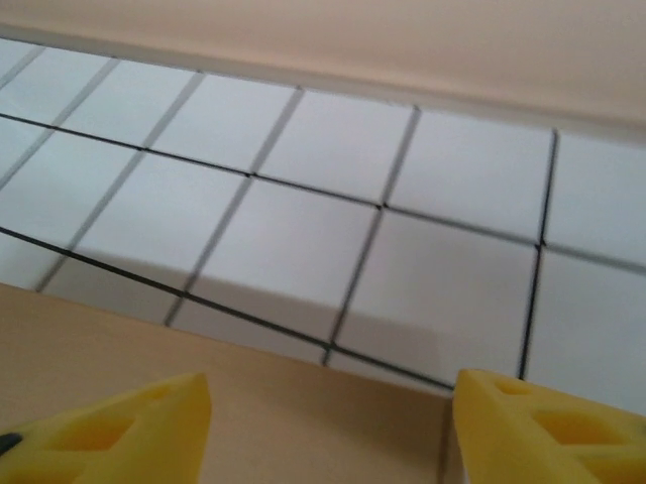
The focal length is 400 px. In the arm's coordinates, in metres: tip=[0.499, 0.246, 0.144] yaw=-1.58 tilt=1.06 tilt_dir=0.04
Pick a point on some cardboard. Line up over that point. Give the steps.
Cardboard: pixel (293, 420)
Going straight down, the gripper lands at: (349, 439)
Error right in the picture ≈ -0.022 m
Error up in the picture ≈ 0.008 m
Picture right, in the arm's axes = (cos(yaw), sin(yaw)) = (cos(-1.58), sin(-1.58)) = (-0.009, -1.000)
Picture up, in the arm's axes = (-sin(yaw), cos(yaw)) = (1.000, -0.009)
Move = error right × picture right + error up × picture up = -0.022 × (-0.009, -1.000) + 0.008 × (1.000, -0.009) = (0.008, 0.022) m
New position = tip + move = (0.499, 0.246) + (0.008, 0.022) = (0.507, 0.268) m
Length of the move = √(0.008² + 0.022²) = 0.023 m
Lined up before the move (within 0.02 m)? 0.023 ≥ 0.02, so no
